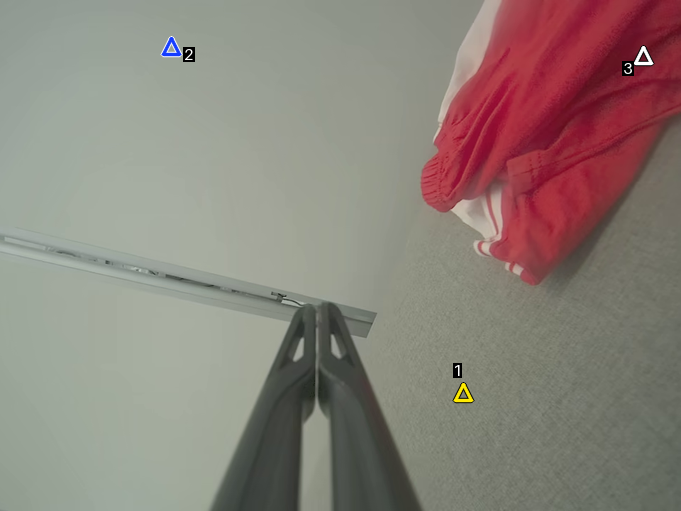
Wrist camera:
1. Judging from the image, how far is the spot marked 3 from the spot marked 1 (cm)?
22.4 centimetres.
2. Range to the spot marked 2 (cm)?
60.1 centimetres.
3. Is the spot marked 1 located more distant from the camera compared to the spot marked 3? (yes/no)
Yes.
